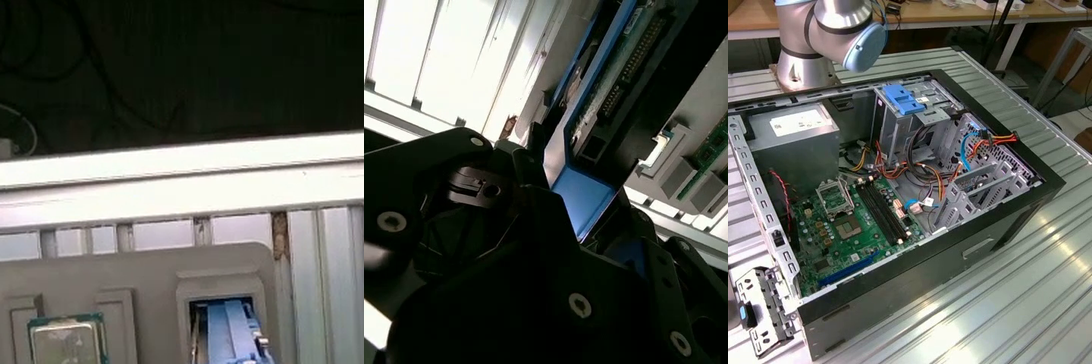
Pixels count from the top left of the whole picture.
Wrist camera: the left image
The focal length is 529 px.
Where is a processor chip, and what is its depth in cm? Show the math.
Pixel: (67, 354)
Endpoints: (31, 357), (105, 350)
Size in the image = sqrt((105 - 31)^2 + (357 - 350)^2) = 74 px
Actual size ≈ 3.6 cm
Distance from the camera = focal length * actual size / size in the image = 529 * 3.6 / 74 = 25.7 cm
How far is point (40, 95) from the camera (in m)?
1.098
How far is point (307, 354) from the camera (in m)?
0.276
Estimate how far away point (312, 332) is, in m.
0.275
